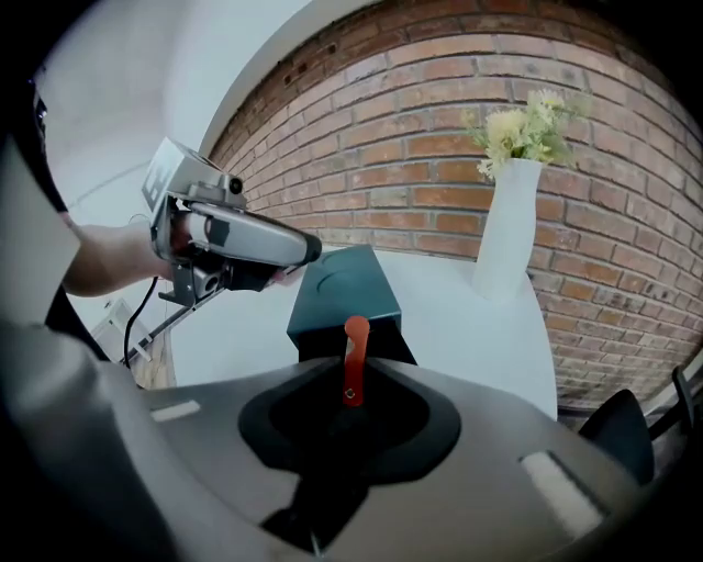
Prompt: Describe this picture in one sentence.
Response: A wide-angle gripper view shows a dark green box and a white vase of flowers on a white table by a brick wall, with a person's hand holding a grey device on the left.

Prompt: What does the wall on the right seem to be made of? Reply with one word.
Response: Brick

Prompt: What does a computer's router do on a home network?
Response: A router passes data between the devices on the home network and the internet.

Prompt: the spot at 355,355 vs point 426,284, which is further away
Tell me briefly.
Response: Point 426,284 lies farther out.

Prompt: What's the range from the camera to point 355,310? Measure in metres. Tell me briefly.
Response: I'd estimate 0.214 metres.

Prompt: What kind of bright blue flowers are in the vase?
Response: The flowers in the vase are pale yellow, not bright blue.

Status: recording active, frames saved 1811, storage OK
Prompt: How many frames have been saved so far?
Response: 1811 frames

